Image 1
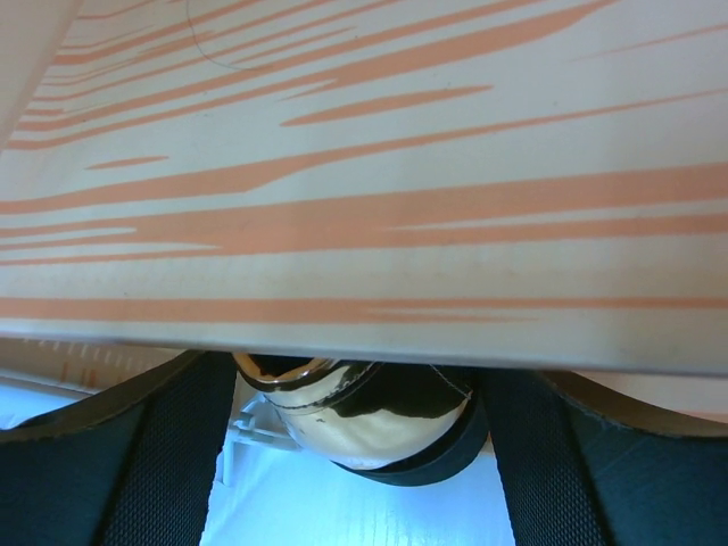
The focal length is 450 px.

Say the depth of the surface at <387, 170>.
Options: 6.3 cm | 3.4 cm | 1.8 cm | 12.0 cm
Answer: 6.3 cm
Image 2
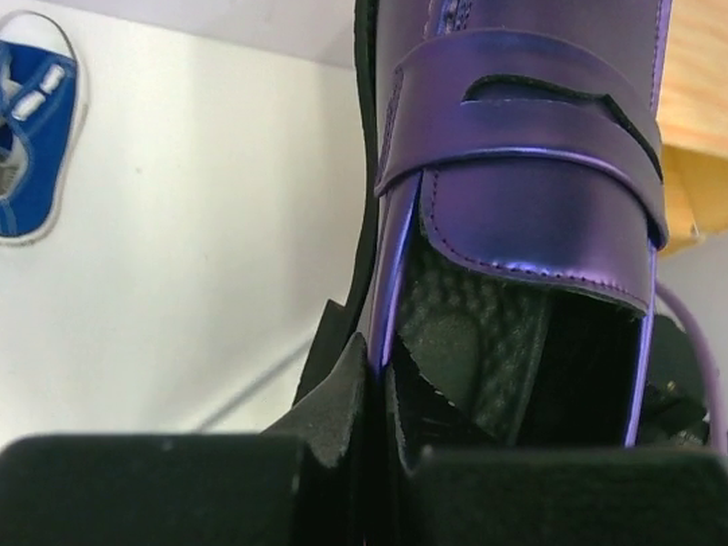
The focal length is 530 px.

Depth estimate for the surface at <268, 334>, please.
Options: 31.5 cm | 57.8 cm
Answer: 57.8 cm
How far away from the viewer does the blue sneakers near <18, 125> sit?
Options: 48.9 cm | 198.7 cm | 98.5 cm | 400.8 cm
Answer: 48.9 cm
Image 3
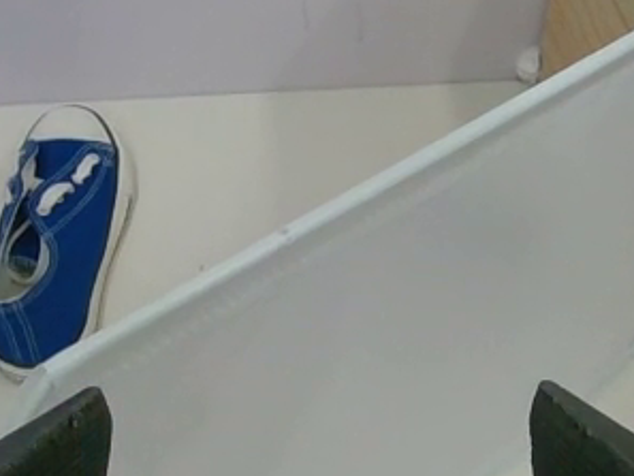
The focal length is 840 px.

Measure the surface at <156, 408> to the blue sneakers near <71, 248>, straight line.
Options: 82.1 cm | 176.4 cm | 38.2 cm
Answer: 38.2 cm
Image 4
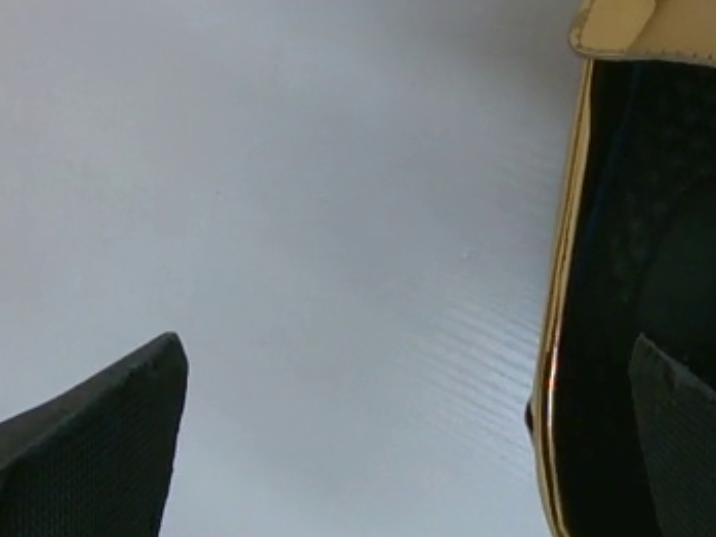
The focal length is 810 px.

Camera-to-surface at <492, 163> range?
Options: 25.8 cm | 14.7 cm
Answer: 25.8 cm
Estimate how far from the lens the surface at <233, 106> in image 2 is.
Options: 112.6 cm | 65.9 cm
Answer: 65.9 cm
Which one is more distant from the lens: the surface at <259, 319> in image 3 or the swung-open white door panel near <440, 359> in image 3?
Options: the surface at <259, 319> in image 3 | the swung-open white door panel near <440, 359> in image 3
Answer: the swung-open white door panel near <440, 359> in image 3
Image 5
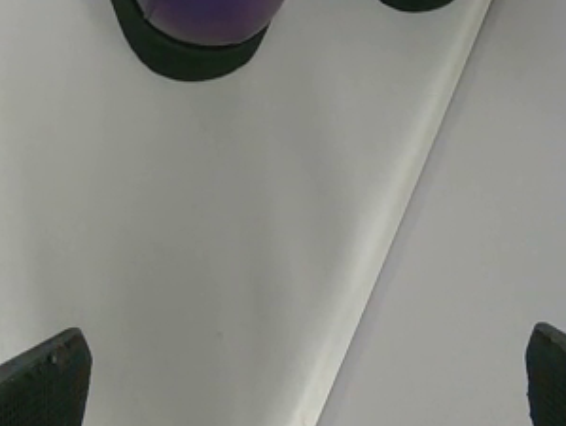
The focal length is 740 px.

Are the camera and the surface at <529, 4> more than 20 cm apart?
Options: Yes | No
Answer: Yes
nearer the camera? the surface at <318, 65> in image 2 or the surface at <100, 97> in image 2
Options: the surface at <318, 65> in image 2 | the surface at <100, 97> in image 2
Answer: the surface at <100, 97> in image 2
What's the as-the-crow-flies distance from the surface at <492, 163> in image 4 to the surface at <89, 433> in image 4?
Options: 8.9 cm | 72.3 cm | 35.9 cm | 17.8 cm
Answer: 17.8 cm
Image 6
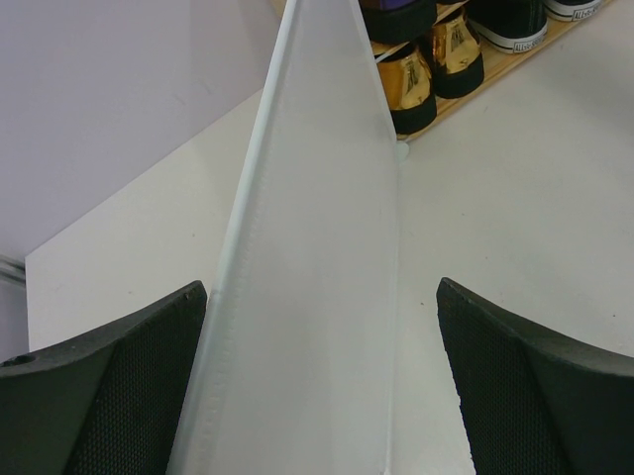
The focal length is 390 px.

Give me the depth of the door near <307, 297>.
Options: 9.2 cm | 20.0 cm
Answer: 20.0 cm
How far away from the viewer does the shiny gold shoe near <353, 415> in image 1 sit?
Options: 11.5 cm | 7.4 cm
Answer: 11.5 cm
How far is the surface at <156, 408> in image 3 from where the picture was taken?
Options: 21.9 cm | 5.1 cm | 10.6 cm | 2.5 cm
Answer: 21.9 cm
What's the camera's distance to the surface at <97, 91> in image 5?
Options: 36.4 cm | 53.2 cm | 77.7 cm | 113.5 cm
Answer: 36.4 cm
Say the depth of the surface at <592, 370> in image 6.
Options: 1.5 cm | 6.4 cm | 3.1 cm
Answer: 6.4 cm
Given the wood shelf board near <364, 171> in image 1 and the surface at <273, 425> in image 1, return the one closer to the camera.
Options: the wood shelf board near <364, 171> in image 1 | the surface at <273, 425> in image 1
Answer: the wood shelf board near <364, 171> in image 1
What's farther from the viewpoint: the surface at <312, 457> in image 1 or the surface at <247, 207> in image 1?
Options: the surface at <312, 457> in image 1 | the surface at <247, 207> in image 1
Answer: the surface at <312, 457> in image 1
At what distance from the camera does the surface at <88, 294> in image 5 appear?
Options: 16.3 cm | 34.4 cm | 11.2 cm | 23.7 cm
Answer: 34.4 cm
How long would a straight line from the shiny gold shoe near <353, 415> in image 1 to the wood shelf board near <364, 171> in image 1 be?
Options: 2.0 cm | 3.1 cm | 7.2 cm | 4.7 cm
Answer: 7.2 cm
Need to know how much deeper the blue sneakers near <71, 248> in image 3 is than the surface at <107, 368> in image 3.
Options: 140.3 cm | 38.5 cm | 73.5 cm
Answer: 38.5 cm
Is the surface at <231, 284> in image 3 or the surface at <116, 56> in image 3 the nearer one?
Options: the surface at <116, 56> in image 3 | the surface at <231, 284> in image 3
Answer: the surface at <231, 284> in image 3
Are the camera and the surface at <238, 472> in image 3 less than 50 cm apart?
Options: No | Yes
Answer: Yes
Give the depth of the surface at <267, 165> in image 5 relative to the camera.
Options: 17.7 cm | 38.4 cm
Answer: 38.4 cm
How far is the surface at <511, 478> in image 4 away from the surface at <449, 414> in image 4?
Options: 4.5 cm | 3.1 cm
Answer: 3.1 cm
